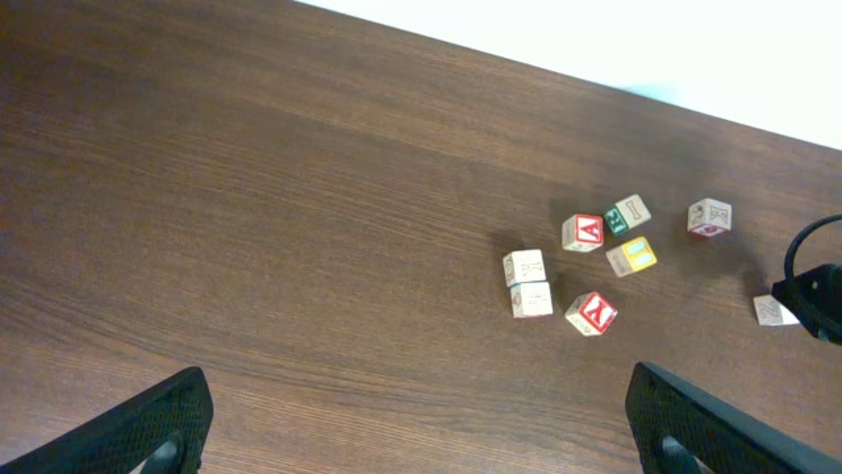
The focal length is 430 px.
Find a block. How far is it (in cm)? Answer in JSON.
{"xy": [592, 314], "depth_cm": 41.0}
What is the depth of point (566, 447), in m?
0.402
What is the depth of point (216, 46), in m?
0.474
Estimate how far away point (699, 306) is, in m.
0.461
